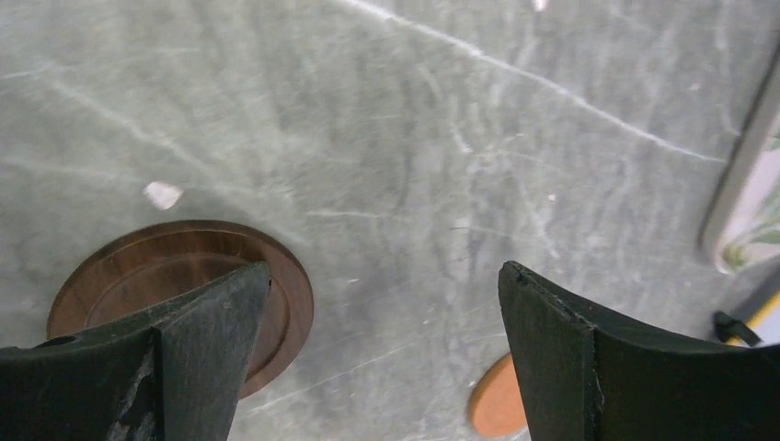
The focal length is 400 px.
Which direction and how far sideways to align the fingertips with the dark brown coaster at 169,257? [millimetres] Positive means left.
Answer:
73
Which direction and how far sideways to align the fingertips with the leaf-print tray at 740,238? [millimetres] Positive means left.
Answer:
-297
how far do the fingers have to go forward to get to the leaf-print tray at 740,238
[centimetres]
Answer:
12
